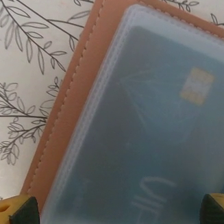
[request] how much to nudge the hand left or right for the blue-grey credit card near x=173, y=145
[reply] right by 0.018m
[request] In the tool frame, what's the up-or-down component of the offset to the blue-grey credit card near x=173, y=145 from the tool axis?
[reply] up by 0.020m
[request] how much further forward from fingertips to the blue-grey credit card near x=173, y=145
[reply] 0.010m
